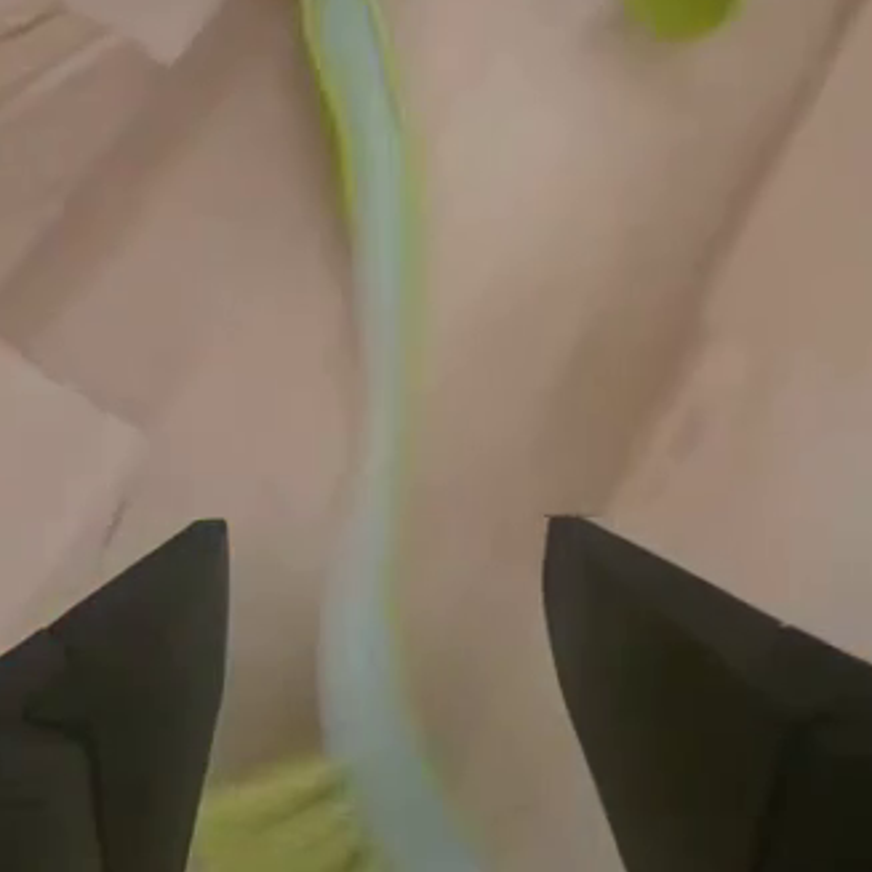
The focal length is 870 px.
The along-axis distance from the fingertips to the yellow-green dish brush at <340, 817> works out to 1.7 centimeters.
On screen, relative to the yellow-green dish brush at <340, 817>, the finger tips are higher.
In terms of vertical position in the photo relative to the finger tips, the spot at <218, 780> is further down.
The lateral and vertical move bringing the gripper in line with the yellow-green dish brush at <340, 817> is 0.6 centimeters to the left and 6.1 centimeters down.
